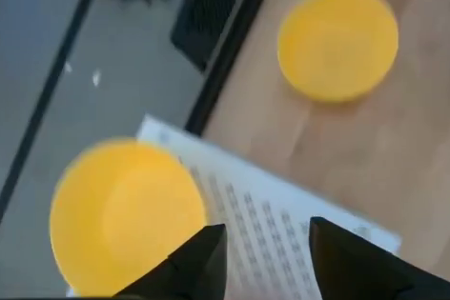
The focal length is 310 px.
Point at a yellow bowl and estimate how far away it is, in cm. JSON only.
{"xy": [338, 37], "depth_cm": 35.5}
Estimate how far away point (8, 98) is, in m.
1.531
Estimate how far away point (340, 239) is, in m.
0.085
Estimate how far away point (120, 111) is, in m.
1.372
